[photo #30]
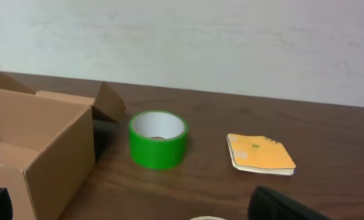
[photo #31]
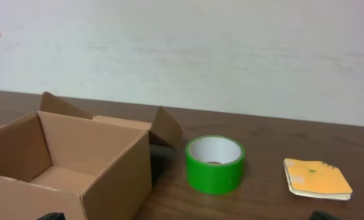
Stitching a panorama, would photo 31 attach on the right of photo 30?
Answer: No.
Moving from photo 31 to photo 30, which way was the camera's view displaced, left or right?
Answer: Right.
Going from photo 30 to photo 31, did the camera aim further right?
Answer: No.
